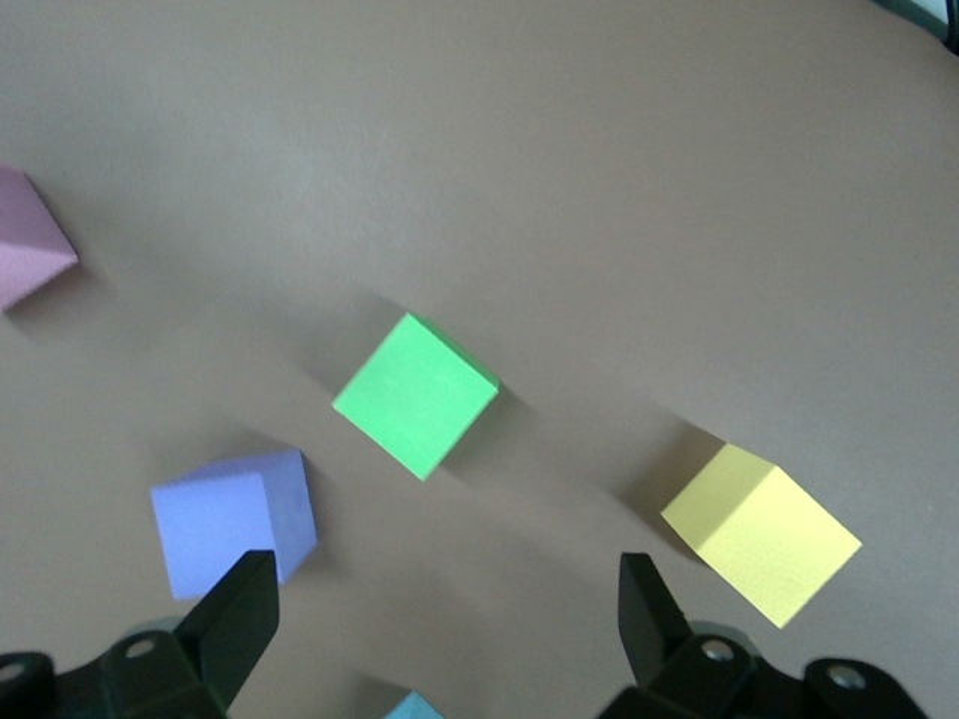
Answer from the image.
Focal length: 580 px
If the pink block located at <38, 253> and the green block located at <421, 390> got mixed up and traded places, where would the pink block located at <38, 253> sit relative to the green block located at <421, 390> afterward, right or left? Return JSON.
Answer: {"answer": "right"}
Which way, rightward or leftward in the camera's view, must the pink block located at <38, 253> be slid to knock into the yellow block located at <743, 516>? Return JSON.
Answer: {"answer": "rightward"}
Reading the camera's view from left to right, is the gripper reached before the light blue block located at <228, 508>? Return JSON.
Answer: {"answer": "no"}
Putting the yellow block located at <743, 516> and the green block located at <421, 390> in a lunchbox without changing their sideways order in the image, on which side does the yellow block located at <743, 516> end up: left or right? Return JSON.
Answer: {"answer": "right"}
